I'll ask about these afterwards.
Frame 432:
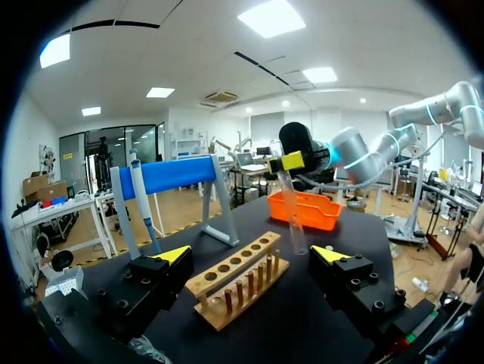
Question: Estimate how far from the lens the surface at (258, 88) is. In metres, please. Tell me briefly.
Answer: Maybe 3.38 meters.

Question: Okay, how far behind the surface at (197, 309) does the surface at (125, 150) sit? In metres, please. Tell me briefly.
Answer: Around 3.92 meters deeper.

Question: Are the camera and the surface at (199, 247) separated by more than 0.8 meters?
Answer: no

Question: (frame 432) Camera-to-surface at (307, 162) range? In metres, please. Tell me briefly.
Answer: 0.29 meters, roughly.

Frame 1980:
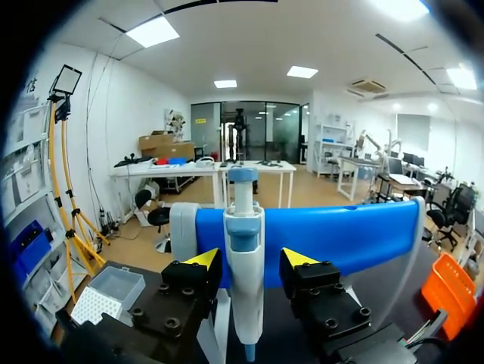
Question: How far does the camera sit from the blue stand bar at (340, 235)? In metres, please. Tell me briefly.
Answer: 0.12 meters.

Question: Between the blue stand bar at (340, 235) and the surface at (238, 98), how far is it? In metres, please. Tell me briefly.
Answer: Straight line: 5.83 meters.

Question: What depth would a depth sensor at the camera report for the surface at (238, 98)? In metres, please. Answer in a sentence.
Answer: Its depth is about 4.97 meters.

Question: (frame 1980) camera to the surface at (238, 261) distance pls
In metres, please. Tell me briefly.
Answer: Close to 0.08 meters.

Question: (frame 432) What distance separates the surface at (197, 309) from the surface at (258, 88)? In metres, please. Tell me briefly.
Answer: Roughly 4.16 meters.

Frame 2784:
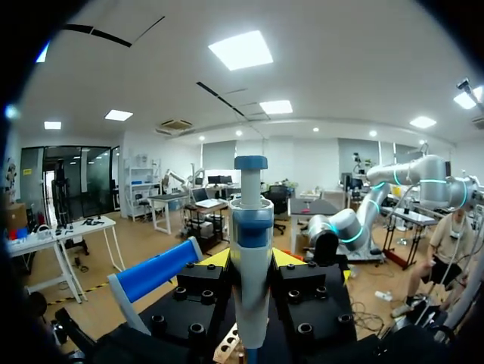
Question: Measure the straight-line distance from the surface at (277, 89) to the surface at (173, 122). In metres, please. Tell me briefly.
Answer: About 2.83 meters.

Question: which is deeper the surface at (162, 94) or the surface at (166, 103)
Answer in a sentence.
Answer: It's the surface at (166, 103).

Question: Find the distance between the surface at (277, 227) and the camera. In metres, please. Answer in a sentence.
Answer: Its depth is about 3.30 meters.

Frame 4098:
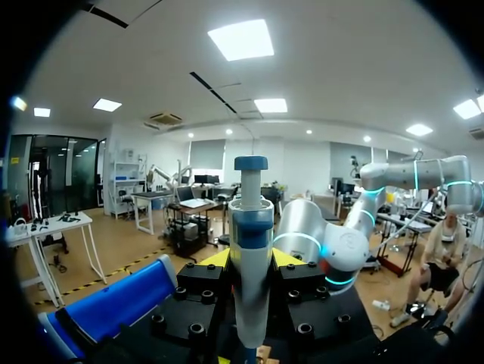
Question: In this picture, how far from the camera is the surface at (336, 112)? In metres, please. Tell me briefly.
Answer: Depth: 2.75 meters.

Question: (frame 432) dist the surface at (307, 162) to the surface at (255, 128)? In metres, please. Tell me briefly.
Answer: approx 6.48 meters

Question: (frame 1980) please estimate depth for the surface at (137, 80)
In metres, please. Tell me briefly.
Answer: Around 1.94 meters.

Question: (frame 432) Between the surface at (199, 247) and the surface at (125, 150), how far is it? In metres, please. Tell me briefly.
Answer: Looks like 5.71 meters.

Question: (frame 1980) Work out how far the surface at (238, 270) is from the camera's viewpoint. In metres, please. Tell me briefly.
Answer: Estimated at 0.09 meters.

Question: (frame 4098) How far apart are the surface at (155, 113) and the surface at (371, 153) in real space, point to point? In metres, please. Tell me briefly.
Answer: Best guess: 6.85 meters.

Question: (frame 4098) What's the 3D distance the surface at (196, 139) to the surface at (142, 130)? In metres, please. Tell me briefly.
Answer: Roughly 2.09 meters in a straight line.

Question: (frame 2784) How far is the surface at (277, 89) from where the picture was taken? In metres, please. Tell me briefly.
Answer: About 2.31 meters.

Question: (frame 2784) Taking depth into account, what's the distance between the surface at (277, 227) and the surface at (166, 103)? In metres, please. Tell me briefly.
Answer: Around 3.41 meters, point to point.

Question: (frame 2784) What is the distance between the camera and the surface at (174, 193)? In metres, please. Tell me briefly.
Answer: 3.62 meters or so.

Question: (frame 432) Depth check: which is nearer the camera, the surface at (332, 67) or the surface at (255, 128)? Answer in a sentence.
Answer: That would be the surface at (332, 67).

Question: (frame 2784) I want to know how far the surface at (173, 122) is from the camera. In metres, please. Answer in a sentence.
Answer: The surface at (173, 122) sits about 3.67 meters away.

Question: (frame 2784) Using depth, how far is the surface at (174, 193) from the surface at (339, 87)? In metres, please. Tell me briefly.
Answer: Around 4.07 meters.

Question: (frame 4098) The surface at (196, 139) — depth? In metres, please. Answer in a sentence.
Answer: The depth is 5.58 meters.

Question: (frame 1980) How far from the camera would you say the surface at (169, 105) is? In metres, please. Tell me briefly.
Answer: About 3.51 meters.

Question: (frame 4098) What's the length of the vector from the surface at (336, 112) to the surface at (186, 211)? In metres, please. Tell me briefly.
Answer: Close to 3.35 meters.

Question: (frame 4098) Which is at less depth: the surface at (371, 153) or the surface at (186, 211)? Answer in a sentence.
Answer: The surface at (186, 211) is closer to the camera.

